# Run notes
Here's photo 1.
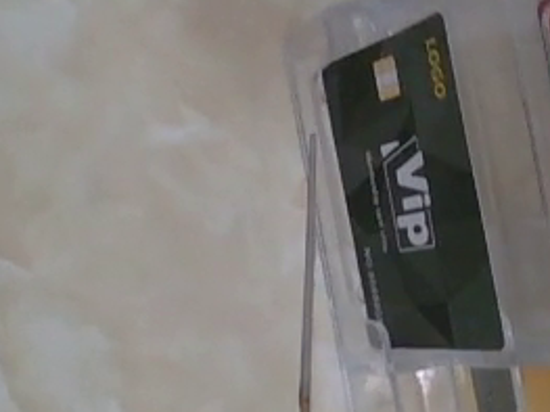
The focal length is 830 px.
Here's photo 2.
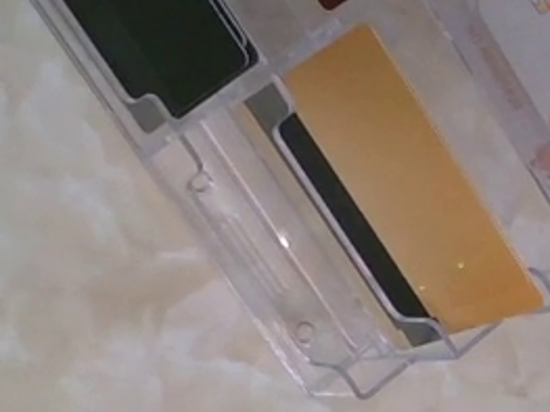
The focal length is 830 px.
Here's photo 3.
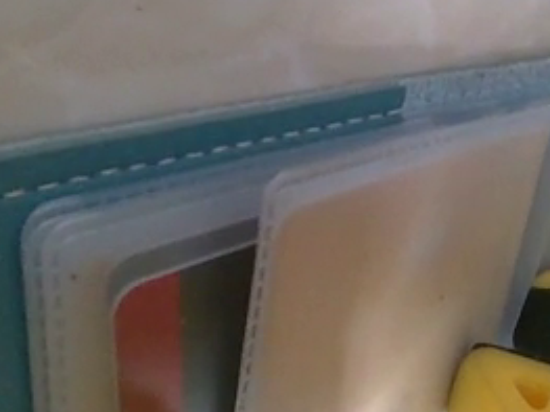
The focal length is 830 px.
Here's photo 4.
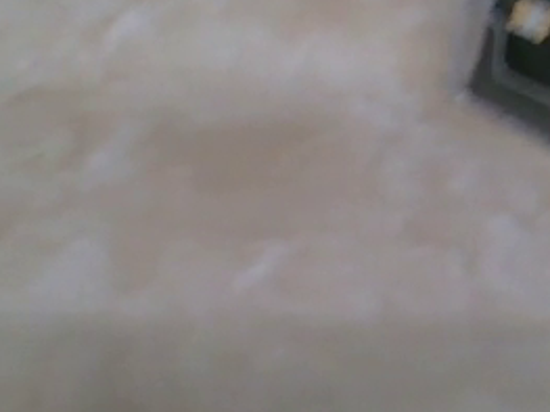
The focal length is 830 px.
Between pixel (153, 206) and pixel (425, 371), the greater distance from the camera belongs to pixel (153, 206).
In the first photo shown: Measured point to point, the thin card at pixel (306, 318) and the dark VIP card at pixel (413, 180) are 5.5 centimeters apart.
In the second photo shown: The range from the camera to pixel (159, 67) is 24.6 centimeters.
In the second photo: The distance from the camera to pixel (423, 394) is 29.1 centimeters.
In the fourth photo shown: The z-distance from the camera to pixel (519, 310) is 20.0 centimeters.
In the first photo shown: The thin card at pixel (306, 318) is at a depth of 24.4 centimeters.
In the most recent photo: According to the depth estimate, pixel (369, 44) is 26.1 centimeters from the camera.
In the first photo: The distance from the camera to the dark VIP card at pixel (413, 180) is 21.9 centimeters.
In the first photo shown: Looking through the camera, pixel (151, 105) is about 24.1 centimeters away.
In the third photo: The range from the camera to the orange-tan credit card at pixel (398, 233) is 9.9 centimeters.
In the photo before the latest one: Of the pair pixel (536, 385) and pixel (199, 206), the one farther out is pixel (536, 385).
